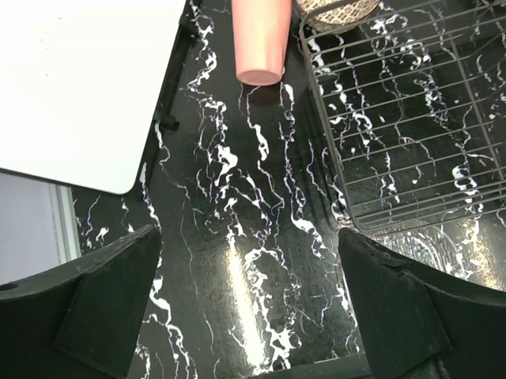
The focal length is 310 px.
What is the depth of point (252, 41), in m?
0.384
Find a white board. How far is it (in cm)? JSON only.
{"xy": [83, 62], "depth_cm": 35.2}
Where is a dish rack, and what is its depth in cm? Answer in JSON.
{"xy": [406, 87], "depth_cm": 42.5}
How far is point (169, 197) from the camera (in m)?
0.438
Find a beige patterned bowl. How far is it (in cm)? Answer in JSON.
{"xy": [350, 13], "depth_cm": 36.9}
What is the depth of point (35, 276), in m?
0.080
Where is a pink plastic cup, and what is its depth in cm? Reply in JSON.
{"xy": [261, 21], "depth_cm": 38.0}
